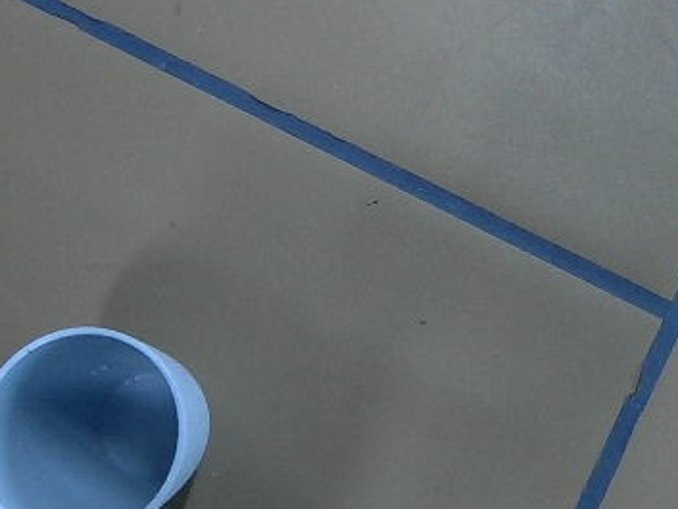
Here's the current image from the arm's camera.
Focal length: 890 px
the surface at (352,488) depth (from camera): 0.425 m.
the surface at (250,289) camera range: 0.442 m.
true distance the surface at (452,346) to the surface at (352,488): 0.083 m.
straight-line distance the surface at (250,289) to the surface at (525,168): 0.150 m.
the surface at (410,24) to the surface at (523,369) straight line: 0.186 m.
